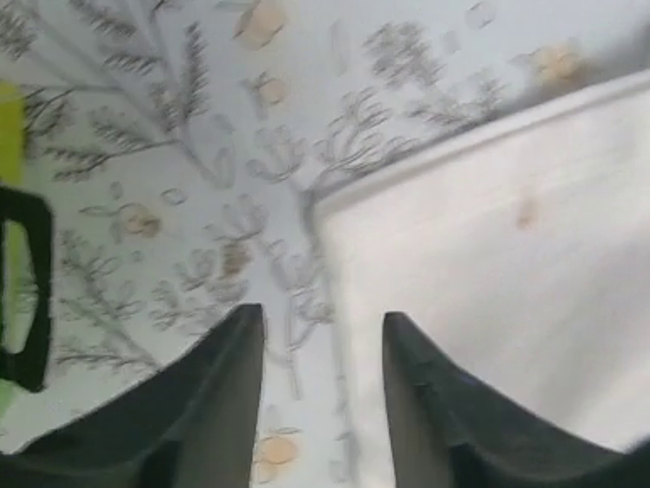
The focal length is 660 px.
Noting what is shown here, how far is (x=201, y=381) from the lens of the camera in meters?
0.099

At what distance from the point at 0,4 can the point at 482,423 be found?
161 millimetres

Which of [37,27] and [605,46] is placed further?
[605,46]

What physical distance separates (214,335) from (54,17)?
10.6 centimetres

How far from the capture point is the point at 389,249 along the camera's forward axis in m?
0.208

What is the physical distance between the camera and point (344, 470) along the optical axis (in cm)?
23.4

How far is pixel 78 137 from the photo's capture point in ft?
0.607

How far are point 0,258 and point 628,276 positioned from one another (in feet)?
0.636

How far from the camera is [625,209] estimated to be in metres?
0.215

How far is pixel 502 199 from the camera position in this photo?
8.20 inches

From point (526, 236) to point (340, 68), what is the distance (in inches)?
3.19

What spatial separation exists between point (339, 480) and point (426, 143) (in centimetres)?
12.3

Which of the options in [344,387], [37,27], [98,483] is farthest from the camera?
[344,387]

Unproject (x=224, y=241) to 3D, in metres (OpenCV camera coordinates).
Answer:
(-0.030, -0.001, 0.201)

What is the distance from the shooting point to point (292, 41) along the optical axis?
184mm

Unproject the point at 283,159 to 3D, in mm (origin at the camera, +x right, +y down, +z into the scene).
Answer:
(-12, -25, 195)

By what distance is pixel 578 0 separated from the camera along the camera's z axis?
191mm

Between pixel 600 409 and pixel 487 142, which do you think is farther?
pixel 600 409

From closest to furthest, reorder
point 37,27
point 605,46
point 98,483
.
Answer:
point 98,483 < point 37,27 < point 605,46

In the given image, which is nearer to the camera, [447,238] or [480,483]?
[480,483]

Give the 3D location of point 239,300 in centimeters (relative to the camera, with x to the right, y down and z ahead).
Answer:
(-2.7, 1.8, 20.7)

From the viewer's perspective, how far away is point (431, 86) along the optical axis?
0.636 feet
